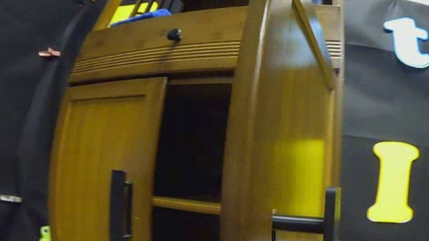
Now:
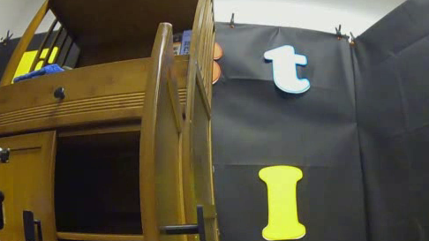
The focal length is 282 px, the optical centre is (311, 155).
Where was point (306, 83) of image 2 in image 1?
[428, 59]
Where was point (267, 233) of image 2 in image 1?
[373, 213]
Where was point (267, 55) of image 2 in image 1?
[388, 25]
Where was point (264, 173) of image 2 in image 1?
[379, 148]
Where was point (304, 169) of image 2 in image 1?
[420, 149]
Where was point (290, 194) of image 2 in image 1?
[403, 174]
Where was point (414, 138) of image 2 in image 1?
out of view
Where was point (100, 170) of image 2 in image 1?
[203, 129]
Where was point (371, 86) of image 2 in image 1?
out of view
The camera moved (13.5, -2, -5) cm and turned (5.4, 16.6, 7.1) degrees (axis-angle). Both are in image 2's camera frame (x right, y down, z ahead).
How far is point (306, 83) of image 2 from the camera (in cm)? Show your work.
In image 1: (428, 59)
Lens distortion: too large to triangulate
Depth: about 124.4 cm
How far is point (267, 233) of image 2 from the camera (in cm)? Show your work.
In image 1: (373, 213)
Lens distortion: too large to triangulate
Depth: about 104.7 cm
